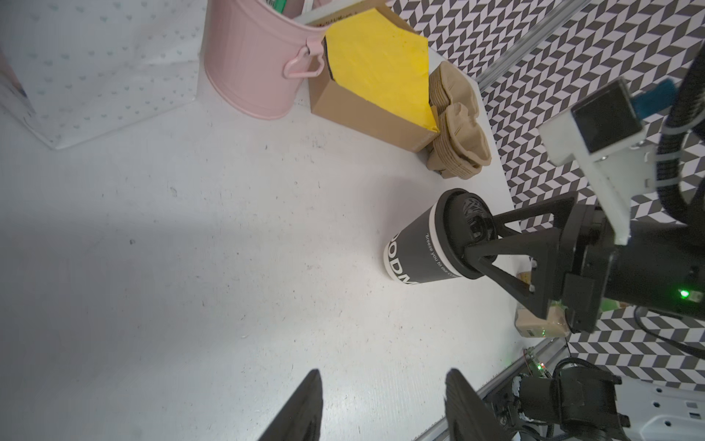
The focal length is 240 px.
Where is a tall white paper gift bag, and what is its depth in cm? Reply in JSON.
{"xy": [99, 66], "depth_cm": 15.5}
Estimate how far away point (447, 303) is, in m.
0.398
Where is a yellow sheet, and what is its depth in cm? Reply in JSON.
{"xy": [378, 56], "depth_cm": 39.3}
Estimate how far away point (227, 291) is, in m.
0.219
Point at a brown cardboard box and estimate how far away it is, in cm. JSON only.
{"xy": [336, 104], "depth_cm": 33.1}
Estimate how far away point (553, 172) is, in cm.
68.1
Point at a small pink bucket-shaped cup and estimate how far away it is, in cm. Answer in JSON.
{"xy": [263, 49], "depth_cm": 22.0}
